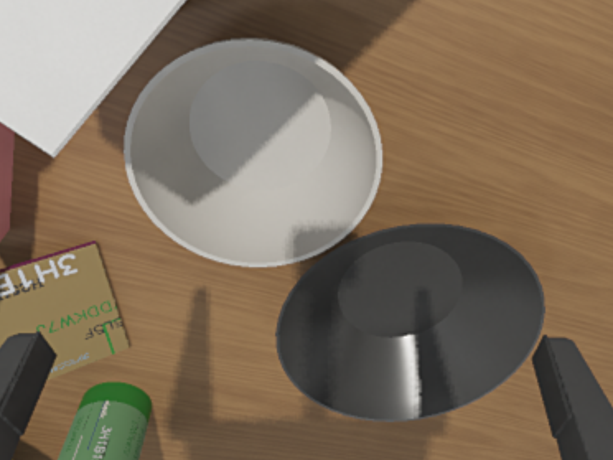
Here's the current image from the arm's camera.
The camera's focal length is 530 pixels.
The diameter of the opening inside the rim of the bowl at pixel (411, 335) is 146 mm.
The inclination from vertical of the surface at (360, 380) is 45 degrees.
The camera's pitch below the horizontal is 55 degrees.
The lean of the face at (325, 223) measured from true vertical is 19 degrees.
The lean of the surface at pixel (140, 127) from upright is 15 degrees.
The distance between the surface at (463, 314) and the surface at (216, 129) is 189 mm.
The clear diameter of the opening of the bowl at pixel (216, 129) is 102 mm.
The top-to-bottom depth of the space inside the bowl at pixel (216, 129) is 38 mm.
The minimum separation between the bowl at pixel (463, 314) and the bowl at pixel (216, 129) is 9 mm.
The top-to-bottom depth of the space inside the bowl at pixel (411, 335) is 35 mm.
